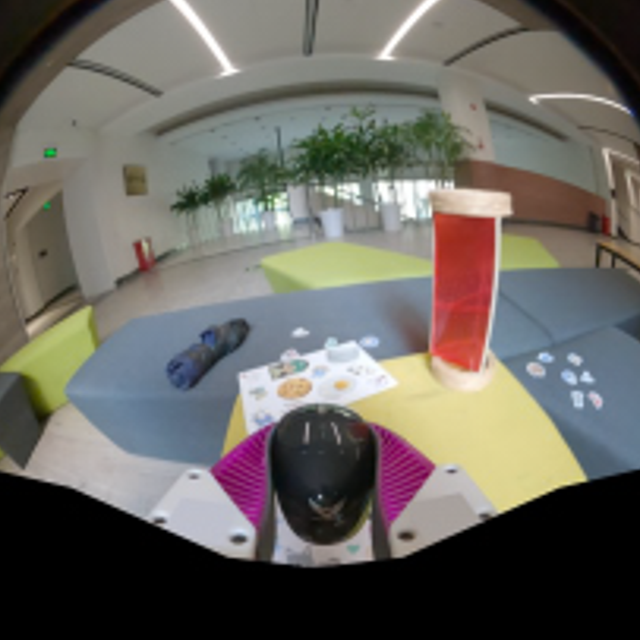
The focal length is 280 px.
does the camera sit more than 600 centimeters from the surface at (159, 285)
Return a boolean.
False
